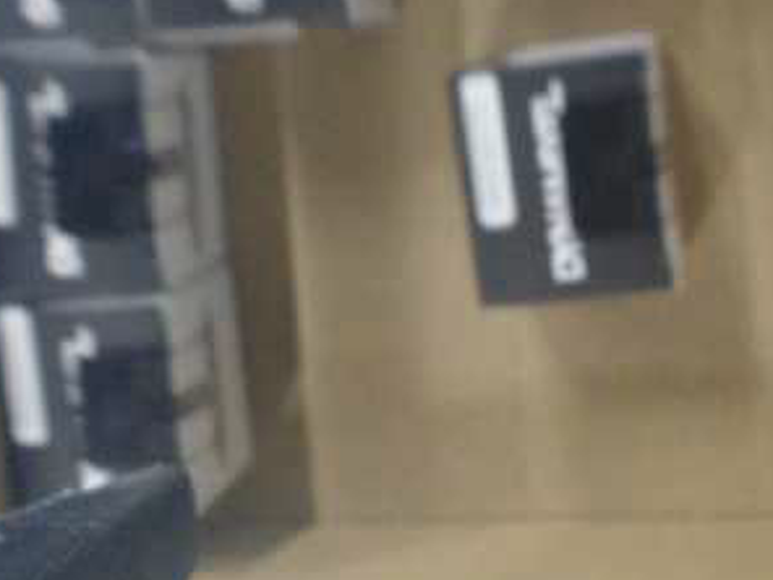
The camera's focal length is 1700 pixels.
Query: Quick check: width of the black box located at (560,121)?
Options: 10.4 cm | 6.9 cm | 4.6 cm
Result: 4.6 cm
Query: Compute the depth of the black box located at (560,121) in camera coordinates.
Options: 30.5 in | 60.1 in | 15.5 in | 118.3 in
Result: 15.5 in
